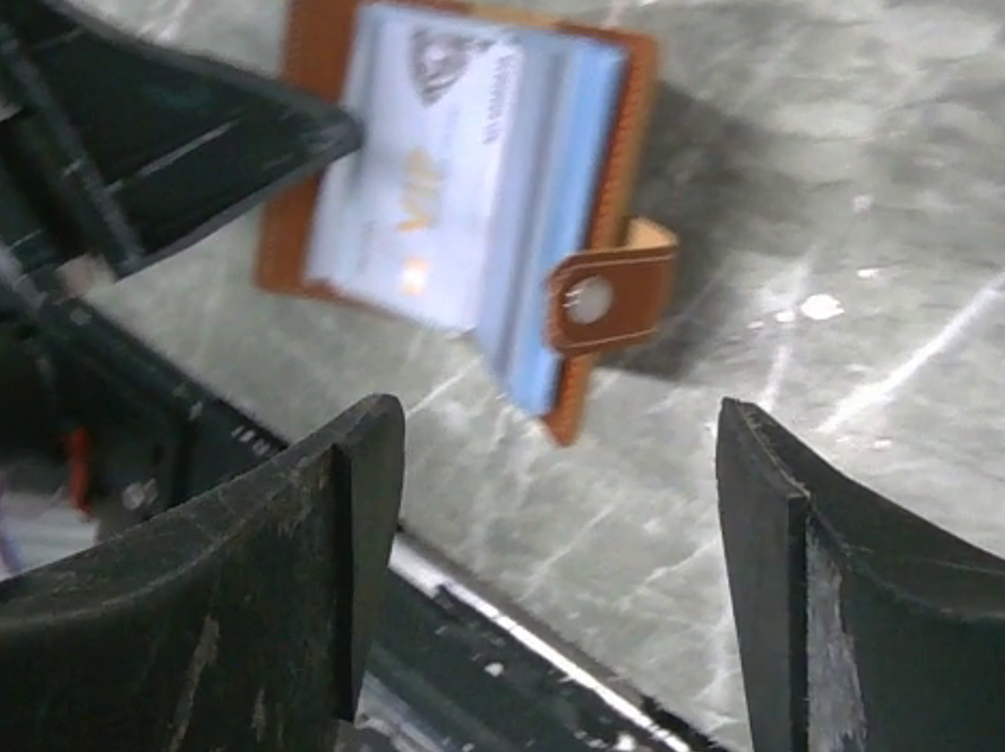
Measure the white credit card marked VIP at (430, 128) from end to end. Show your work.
True size ≈ 9.2 cm
Endpoints: (396, 311), (451, 21)
Apparent size = √((451 − 396)² + (311 − 21)²) = 295 px
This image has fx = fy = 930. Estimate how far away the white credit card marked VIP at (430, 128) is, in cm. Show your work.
Distance from the camera = focal length × true size / apparent size = 930 × 9.2 / 295 = 29.0 cm
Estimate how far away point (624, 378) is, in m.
0.276
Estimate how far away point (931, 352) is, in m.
0.229
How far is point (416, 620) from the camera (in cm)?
33.2
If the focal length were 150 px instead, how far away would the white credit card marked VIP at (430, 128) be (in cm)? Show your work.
Distance from the camera = focal length × true size / apparent size = 150 × 9.2 / 295 = 4.7 cm
